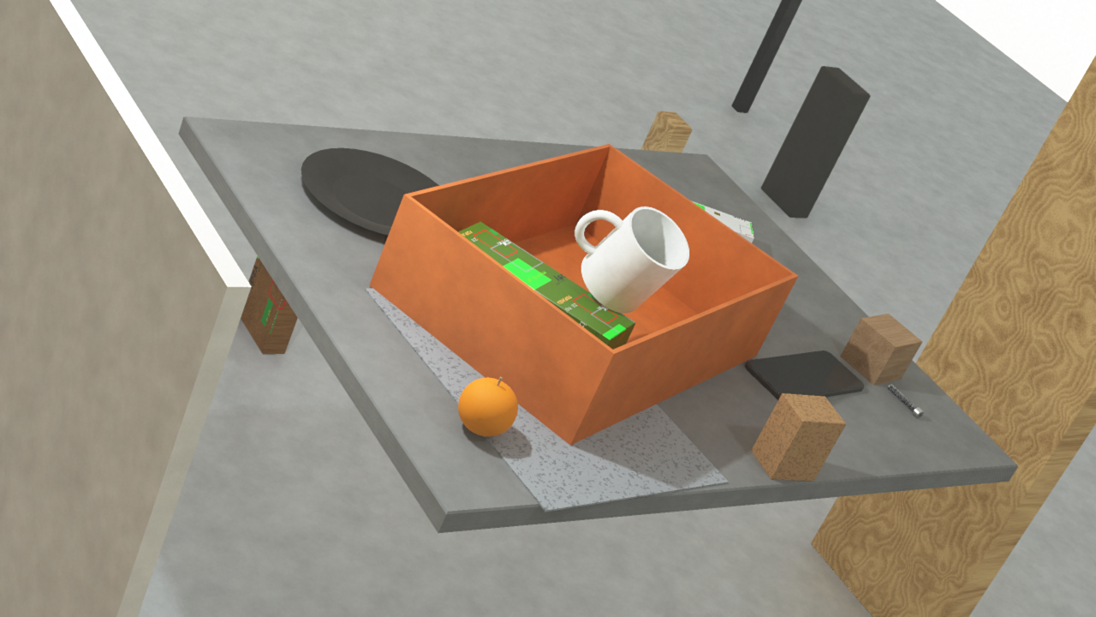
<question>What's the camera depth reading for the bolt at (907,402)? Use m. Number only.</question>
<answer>2.16</answer>
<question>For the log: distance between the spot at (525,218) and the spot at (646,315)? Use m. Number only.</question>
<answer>0.19</answer>
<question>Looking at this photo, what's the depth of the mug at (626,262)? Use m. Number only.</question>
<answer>1.88</answer>
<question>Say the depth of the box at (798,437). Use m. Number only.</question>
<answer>1.88</answer>
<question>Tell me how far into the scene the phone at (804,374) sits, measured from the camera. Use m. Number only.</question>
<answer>2.12</answer>
